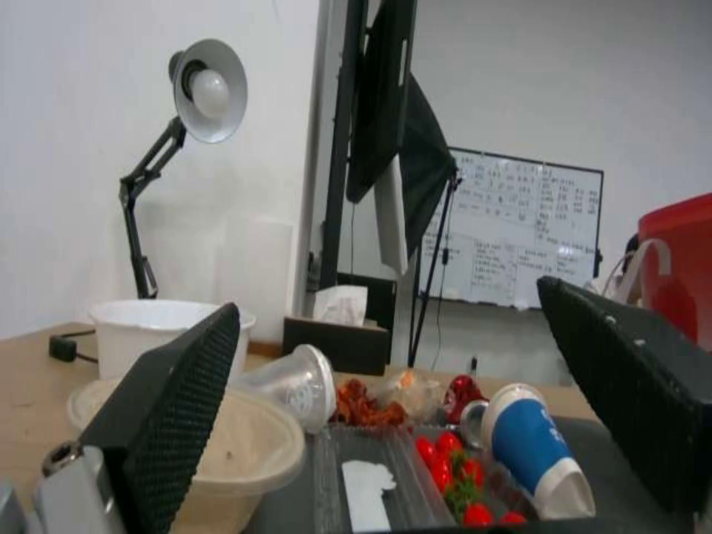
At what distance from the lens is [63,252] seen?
2.628 ft

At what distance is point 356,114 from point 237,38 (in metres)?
0.360

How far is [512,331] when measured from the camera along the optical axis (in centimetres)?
305.8

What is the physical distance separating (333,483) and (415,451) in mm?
94

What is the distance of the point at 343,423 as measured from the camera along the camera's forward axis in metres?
0.492

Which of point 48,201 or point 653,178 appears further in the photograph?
point 653,178

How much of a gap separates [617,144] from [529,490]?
3.184 m

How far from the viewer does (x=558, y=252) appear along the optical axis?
276.2cm

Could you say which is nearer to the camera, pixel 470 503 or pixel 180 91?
pixel 470 503

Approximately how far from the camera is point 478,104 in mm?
2704

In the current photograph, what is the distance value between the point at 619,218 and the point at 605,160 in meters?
0.359

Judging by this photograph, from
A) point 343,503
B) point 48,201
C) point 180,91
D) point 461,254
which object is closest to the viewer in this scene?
point 343,503

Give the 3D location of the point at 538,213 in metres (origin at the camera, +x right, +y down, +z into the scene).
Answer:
(1.399, -0.352, 2.732)

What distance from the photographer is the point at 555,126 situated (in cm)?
274.1

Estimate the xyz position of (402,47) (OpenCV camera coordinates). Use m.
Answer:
(0.107, -0.391, 0.819)

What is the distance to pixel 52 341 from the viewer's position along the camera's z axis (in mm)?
600

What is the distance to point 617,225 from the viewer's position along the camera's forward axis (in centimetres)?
279.5

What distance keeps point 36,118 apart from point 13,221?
0.179 meters

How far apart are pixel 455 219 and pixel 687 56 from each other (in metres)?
2.101

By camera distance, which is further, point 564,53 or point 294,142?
point 564,53

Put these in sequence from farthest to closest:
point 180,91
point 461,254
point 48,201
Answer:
point 461,254 > point 48,201 > point 180,91

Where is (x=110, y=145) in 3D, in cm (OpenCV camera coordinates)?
(-55.2, -21.8, 80.0)

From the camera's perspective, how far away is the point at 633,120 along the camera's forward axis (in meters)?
2.774
